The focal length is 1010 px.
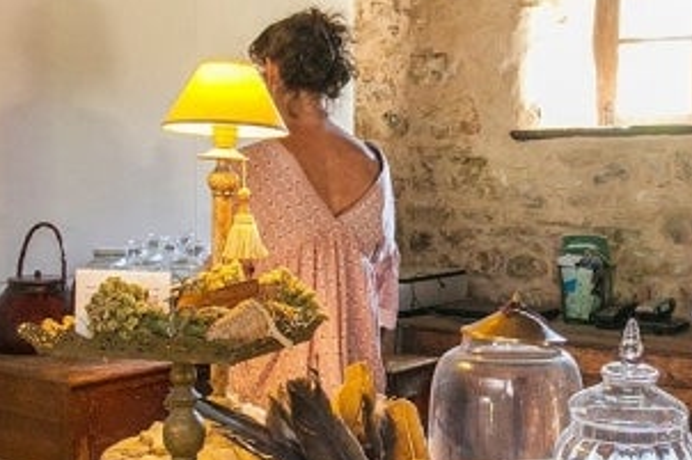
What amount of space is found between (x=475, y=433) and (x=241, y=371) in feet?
3.22

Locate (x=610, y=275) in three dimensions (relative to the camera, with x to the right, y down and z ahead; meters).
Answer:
(1.15, 0.20, 4.30)

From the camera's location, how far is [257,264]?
9.13 ft

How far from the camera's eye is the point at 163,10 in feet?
12.1

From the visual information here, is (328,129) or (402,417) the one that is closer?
(402,417)

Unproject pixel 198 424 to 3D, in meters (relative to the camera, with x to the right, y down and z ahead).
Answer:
(-0.22, 0.30, 1.56)

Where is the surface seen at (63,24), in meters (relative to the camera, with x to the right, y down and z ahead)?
(-0.92, -0.67, 3.38)

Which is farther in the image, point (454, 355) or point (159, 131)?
point (159, 131)

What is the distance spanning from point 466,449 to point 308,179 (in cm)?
104

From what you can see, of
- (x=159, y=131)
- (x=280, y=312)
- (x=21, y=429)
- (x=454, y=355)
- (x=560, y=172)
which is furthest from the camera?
(x=560, y=172)

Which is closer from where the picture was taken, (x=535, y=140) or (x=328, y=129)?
(x=328, y=129)

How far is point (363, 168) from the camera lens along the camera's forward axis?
3.00 metres

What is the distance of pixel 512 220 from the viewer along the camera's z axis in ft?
15.5

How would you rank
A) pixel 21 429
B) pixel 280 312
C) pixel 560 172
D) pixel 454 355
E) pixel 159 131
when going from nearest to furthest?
pixel 280 312 → pixel 454 355 → pixel 21 429 → pixel 159 131 → pixel 560 172

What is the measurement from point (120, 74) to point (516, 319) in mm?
2067

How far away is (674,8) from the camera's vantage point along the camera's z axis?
4432 mm

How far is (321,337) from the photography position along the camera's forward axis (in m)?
3.01

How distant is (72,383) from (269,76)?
1.08 m

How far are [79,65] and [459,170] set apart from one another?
204 cm

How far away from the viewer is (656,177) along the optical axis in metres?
4.26

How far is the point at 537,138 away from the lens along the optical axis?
4.60 meters

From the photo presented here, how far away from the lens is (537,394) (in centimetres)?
219

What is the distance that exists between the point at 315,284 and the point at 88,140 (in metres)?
1.03
